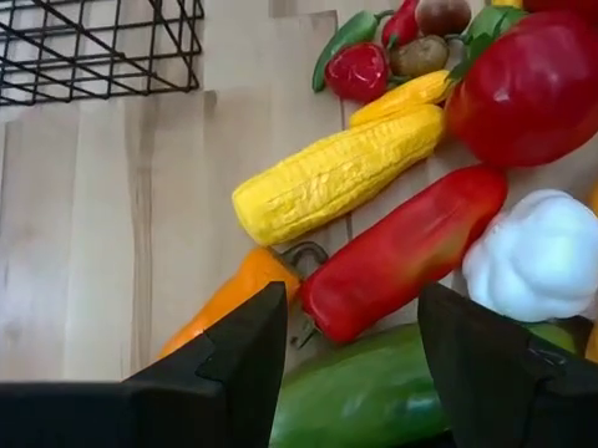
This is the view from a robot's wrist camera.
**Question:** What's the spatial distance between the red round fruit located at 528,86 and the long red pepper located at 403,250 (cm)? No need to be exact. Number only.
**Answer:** 8

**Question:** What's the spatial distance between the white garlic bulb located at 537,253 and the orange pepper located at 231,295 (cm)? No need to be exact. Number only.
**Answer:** 14

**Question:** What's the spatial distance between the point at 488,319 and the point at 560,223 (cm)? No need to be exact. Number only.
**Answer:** 10

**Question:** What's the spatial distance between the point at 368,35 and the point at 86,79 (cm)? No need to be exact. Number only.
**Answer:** 19

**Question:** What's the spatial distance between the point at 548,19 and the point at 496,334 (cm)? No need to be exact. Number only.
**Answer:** 15

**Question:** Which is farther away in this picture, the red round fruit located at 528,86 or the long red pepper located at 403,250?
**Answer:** long red pepper

